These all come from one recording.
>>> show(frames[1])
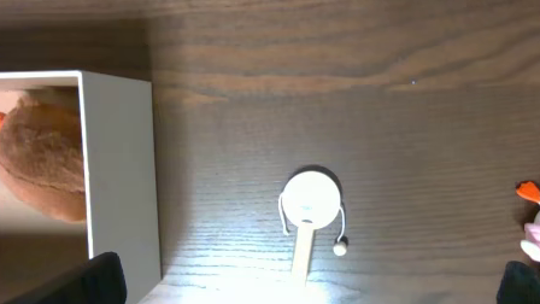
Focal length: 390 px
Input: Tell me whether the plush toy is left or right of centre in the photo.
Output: left
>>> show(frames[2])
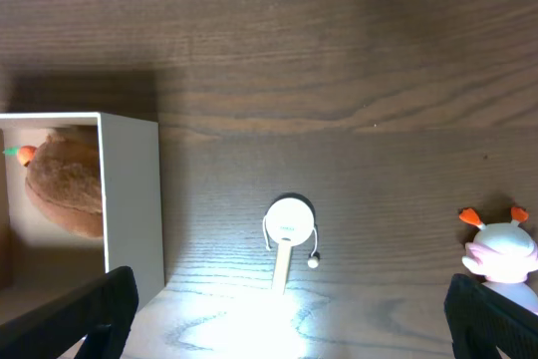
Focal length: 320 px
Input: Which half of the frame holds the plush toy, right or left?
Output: right
